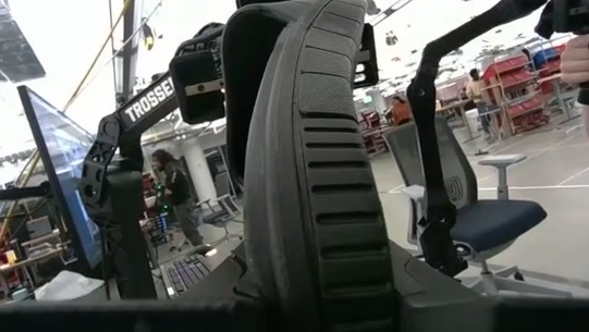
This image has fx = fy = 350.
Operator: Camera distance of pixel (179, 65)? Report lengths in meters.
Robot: about 0.305 meters
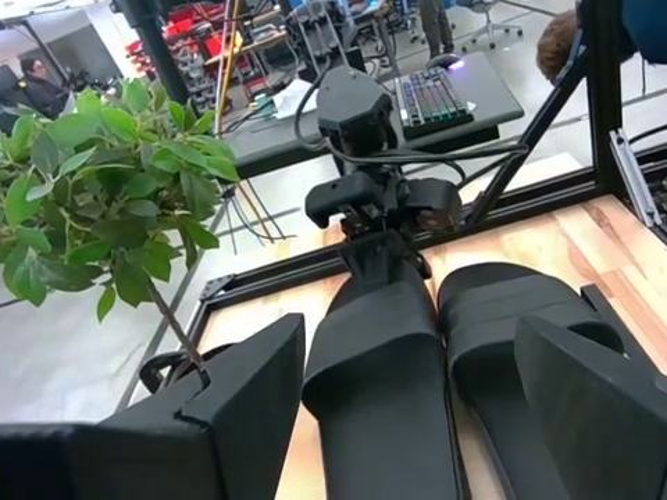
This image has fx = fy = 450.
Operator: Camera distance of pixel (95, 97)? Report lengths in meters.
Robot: about 0.414 meters
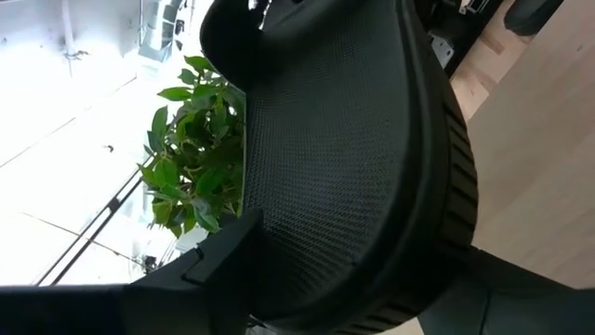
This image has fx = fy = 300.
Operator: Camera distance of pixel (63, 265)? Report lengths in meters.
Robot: about 2.354 meters
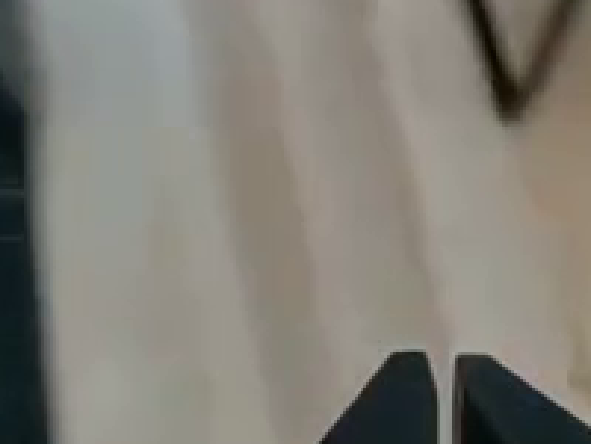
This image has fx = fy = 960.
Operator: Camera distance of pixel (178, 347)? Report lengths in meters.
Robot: about 0.343 meters
